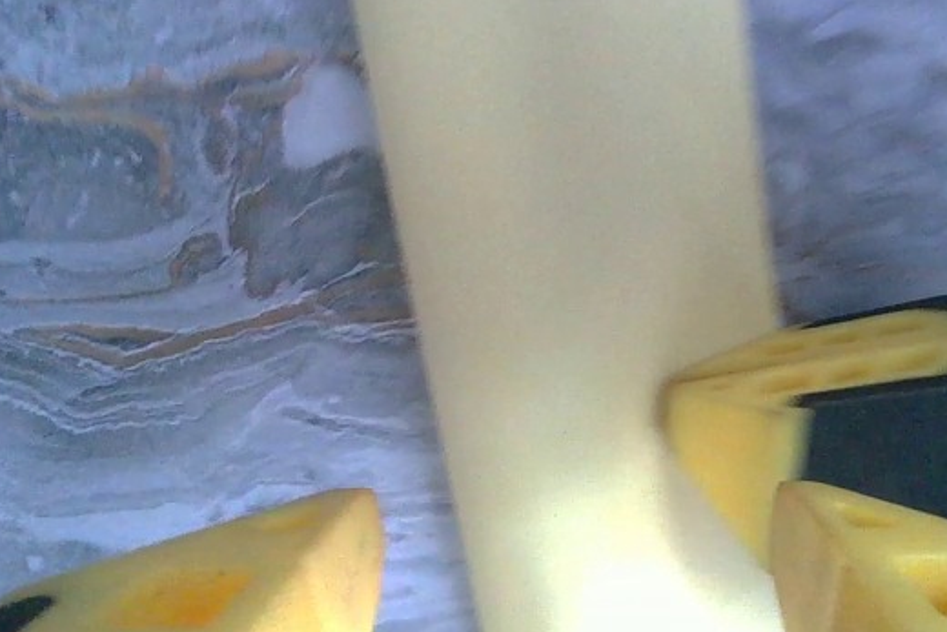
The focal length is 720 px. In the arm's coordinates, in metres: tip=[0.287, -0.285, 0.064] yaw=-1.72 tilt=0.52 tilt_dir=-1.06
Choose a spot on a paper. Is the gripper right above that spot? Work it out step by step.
Paper: at (560, 90)
Going straight down, the gripper lands at: (458, 396)
Error right in the image: about 0.022 m
Error up in the image: about 0.061 m
Image right, in the arm's axes = (cos(yaw), sin(yaw)) = (cos(-1.72), sin(-1.72)) = (-0.149, -0.989)
Image up, in the arm's axes = (-sin(yaw), cos(yaw)) = (0.989, -0.149)
Move = error right * image right + error up * image up = 0.022 * (-0.149, -0.989) + 0.061 * (0.989, -0.149) = (0.057, -0.031) m
Goal = tip + move = (0.287, -0.285) + (0.057, -0.031) = (0.344, -0.316) m
Length of the move = sqrt(0.057^2 + (-0.031)^2) = 0.065 m
Lined up (within 0.02 m)? 0.065 >= 0.02, so no
